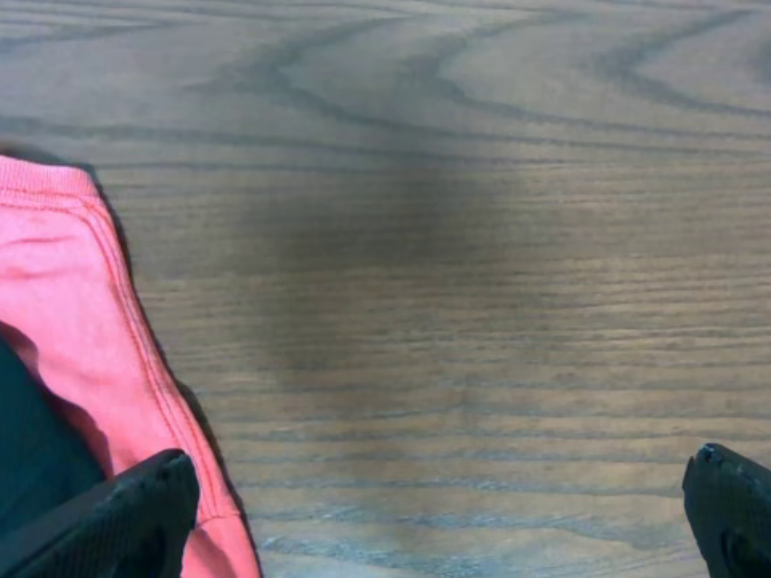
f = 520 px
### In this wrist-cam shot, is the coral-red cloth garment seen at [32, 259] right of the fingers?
No

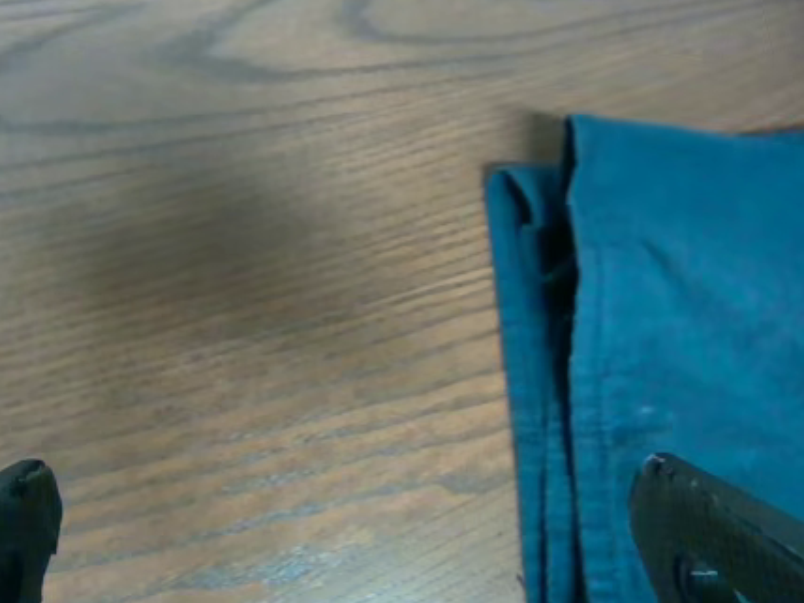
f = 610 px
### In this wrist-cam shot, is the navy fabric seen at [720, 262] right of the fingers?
Yes

